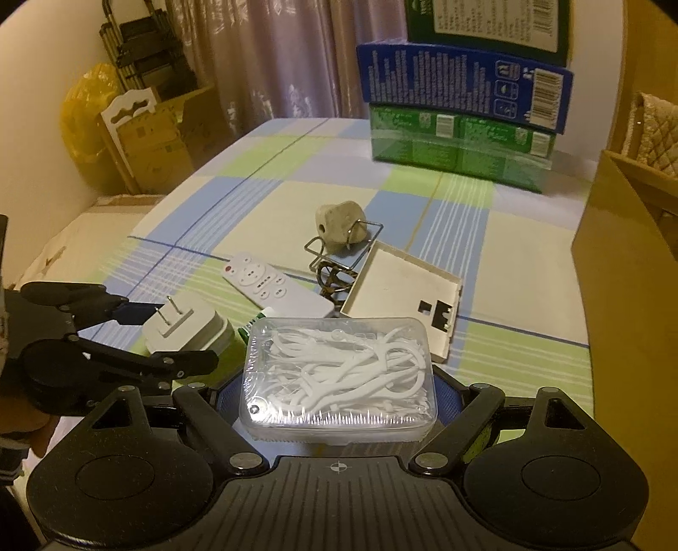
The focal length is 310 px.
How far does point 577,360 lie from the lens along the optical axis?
20.7cm

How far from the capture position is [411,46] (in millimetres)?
296

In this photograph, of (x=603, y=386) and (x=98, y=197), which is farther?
(x=98, y=197)

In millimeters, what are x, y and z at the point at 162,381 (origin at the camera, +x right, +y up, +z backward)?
(-100, -51, -158)

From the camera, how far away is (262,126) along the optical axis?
644mm

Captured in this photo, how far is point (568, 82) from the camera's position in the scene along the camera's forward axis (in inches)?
9.18

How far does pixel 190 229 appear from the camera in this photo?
15.65 inches

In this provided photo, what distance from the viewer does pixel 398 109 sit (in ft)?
1.232

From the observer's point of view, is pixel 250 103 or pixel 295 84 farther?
pixel 250 103

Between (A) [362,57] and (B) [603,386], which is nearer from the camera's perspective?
(B) [603,386]

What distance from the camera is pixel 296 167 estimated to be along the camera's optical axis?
471 mm

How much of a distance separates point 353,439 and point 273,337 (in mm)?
54

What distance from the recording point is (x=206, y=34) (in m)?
1.186

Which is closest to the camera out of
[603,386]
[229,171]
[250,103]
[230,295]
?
[603,386]

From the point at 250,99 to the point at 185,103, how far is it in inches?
27.82

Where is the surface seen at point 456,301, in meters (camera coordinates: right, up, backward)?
(0.103, -0.007, -0.263)

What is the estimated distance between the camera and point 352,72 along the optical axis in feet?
3.759

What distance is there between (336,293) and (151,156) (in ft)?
3.844

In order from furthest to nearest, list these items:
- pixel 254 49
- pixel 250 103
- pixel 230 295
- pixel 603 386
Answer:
pixel 250 103 → pixel 254 49 → pixel 230 295 → pixel 603 386

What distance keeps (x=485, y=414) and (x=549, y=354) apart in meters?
0.197

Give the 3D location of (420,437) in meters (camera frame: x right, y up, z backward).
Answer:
(0.031, -0.054, -0.108)

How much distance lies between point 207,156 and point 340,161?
2.803 ft

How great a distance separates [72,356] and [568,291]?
0.394 m
